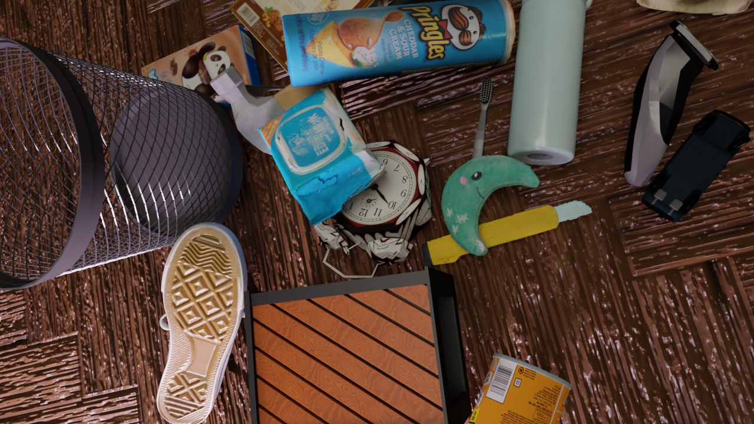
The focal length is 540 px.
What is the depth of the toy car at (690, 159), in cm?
51.2
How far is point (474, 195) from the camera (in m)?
0.535
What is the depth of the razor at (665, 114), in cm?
52.2
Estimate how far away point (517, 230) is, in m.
0.553
